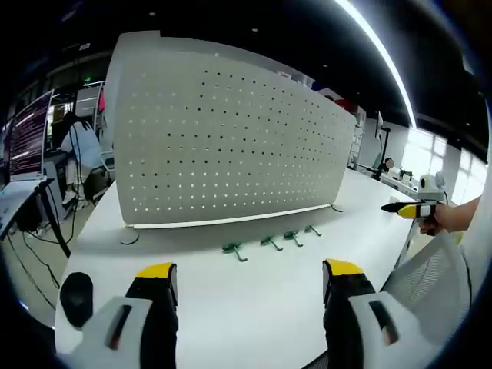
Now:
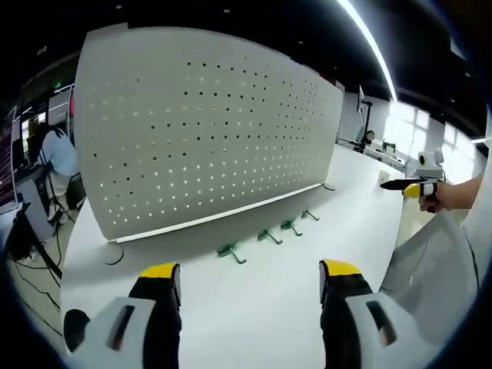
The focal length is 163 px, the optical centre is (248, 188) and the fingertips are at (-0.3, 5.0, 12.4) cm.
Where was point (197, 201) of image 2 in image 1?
[212, 203]
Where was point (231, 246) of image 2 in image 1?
[235, 246]
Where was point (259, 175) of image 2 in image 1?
[270, 189]
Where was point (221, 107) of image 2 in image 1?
[241, 125]
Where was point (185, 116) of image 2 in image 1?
[209, 129]
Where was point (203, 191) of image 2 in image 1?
[218, 195]
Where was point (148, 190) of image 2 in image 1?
[171, 187]
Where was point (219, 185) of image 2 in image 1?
[233, 193]
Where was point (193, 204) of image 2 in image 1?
[208, 206]
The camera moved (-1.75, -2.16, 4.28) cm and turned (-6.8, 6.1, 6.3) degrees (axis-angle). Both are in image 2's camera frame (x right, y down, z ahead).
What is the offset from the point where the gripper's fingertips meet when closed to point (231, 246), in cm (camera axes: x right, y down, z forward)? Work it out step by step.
In image 1: (235, 246)
Lens distortion: small
Without the rotation = (235, 246) rotated by (6.8, -6.1, -6.3) degrees = (223, 228)
Parallax in y = 228 − 246 = -18 px
Pixels from centre = 228 − 188 = 40 px
Depth = (focal length × move down − pixels from centre × move ahead) / parallax = (163 × (-2.16) − 40 × 4.28) / (-18) = (-352.08 − 171.2) / (-18) = -523.28 / (-18) = 29.1 cm
Right of the camera ≈ -3.3 cm
Down from the camera ≈ 11.0 cm
From the fingertips = (right, down, depth) − fingertips = (-3.3, 11.0, 29.1) − (-0.3, 5.0, 12.4) = (-3.0, 6.0, 16.7) cm
If I closed now, would that point be between the fingertips? no
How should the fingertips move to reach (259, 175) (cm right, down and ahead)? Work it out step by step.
In image 1: (270, 189)
Lens distortion: small
Without the rotation = (270, 189) rotated by (6.8, -6.1, -6.3) degrees = (252, 168)
Parallax in x = 252 − 259 = -7 px, too small to triangulate
Depth ≈ 37.9 cm
Right of the camera = (x − centre x) × depth / focal length = (259 − 248) × 37.9 / 163 = 2.6 cm
Down from the camera = (y − centre y) × depth / focal length = (175 − 188) × 37.9 / 163 = -3.0 cm
From the fingertips = (right, down, depth) − fingertips = (2.6, -3.0, 37.9) − (-0.3, 5.0, 12.4) = (2.9, -8.0, 25.5) cm
If I closed now, would that point be between the fingertips? no
